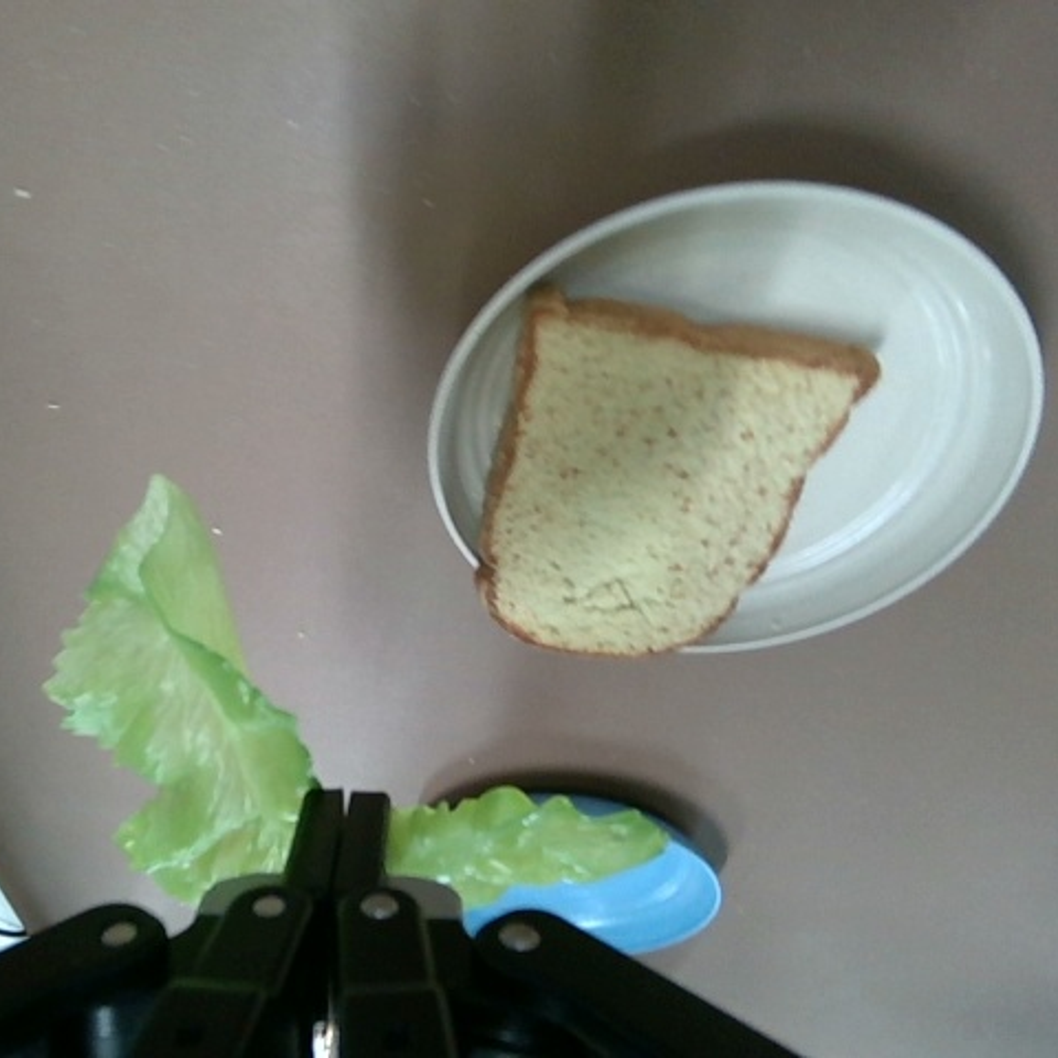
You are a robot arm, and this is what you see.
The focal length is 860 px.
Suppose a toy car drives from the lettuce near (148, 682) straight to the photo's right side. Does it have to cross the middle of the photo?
yes
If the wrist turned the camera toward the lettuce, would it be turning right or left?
left
